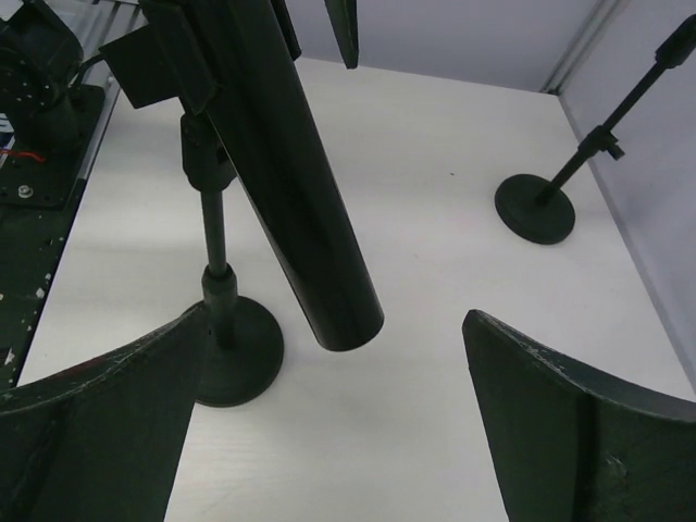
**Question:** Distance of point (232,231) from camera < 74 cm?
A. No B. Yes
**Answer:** B

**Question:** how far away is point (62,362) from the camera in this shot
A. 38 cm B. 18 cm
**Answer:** A

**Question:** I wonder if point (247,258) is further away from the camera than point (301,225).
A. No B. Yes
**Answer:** B

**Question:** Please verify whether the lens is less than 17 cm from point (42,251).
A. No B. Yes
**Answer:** A

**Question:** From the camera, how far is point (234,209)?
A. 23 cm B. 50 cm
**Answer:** B

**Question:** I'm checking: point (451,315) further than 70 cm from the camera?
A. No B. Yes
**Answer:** A

